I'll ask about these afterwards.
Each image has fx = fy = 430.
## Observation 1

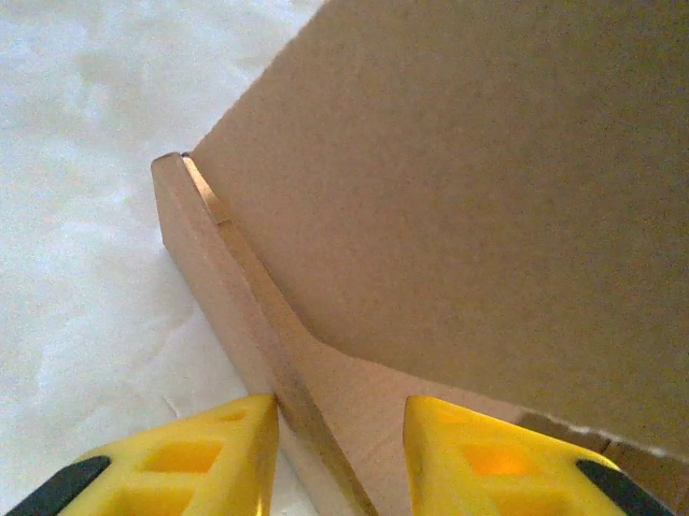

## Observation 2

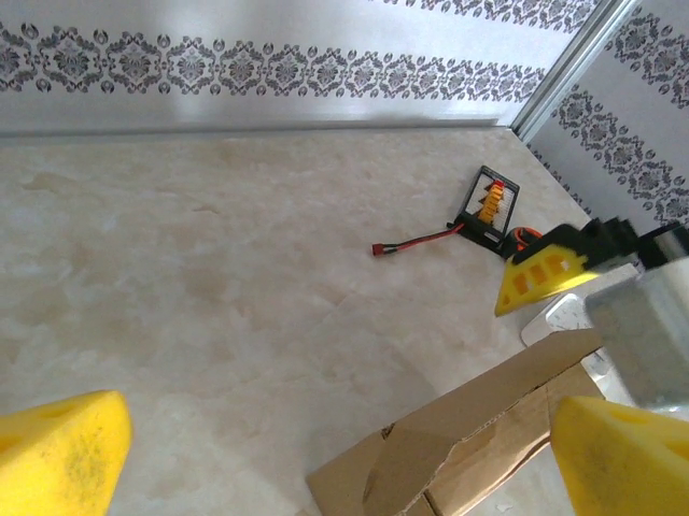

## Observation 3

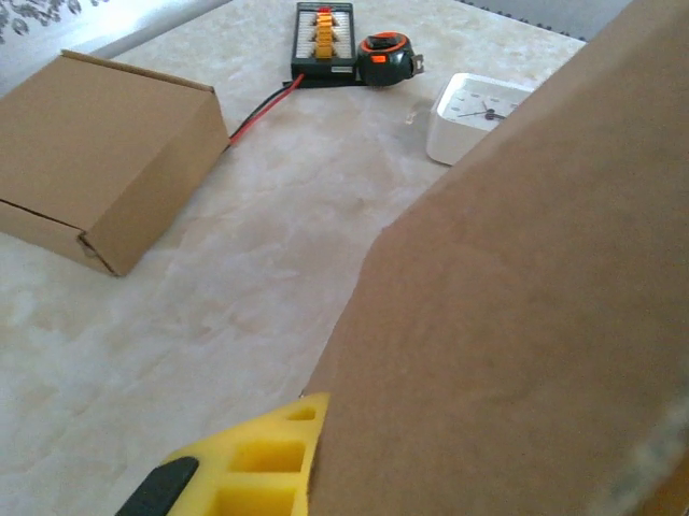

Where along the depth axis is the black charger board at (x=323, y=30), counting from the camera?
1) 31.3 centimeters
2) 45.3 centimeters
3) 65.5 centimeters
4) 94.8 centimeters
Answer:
2
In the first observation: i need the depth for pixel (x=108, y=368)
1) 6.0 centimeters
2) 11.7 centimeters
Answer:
2
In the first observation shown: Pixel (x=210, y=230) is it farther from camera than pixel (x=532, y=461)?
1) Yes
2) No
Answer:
1
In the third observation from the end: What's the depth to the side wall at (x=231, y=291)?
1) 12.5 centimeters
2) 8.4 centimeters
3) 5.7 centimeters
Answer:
2
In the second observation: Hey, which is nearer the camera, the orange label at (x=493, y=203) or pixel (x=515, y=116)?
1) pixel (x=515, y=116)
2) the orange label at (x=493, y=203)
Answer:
2
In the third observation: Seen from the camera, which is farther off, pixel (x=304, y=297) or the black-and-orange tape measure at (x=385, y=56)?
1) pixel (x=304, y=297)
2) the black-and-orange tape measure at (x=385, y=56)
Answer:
2
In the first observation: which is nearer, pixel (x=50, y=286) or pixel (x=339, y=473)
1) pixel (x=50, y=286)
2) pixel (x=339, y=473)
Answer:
2
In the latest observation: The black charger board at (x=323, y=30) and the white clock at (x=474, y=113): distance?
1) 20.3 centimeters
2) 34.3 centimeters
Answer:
1
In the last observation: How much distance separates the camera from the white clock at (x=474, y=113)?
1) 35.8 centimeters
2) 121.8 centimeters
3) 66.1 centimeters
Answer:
1
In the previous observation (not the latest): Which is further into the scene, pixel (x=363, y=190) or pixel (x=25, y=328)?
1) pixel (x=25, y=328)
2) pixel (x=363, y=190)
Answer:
2
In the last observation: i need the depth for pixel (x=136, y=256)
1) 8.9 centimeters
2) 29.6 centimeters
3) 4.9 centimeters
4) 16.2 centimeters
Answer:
2
